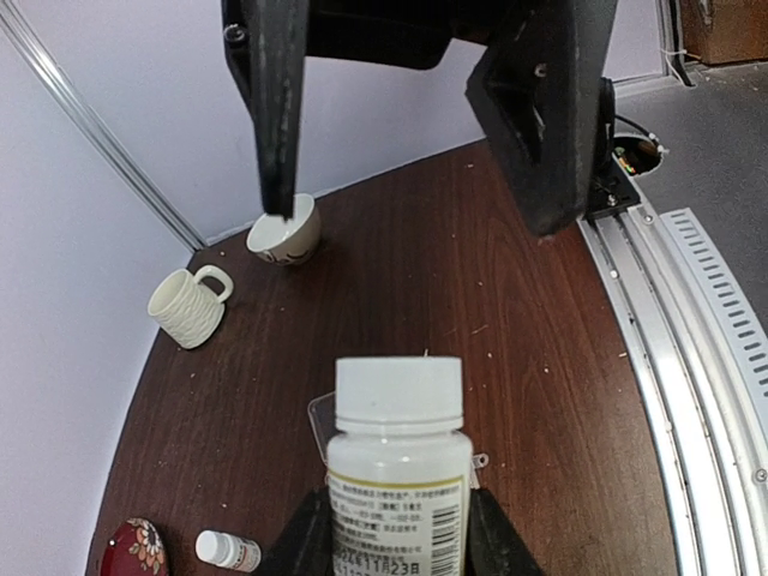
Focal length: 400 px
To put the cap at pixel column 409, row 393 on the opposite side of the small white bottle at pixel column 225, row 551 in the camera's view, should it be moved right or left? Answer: left
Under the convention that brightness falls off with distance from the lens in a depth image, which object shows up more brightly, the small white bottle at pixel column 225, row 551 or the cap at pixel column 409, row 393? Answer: the cap
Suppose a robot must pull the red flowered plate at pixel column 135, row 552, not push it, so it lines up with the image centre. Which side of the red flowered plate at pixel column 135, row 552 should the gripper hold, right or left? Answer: right
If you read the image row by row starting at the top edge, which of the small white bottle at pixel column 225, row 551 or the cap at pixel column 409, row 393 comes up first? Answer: the cap
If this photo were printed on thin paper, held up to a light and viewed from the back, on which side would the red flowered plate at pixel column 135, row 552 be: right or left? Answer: right
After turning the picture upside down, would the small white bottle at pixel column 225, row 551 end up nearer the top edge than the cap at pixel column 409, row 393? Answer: yes
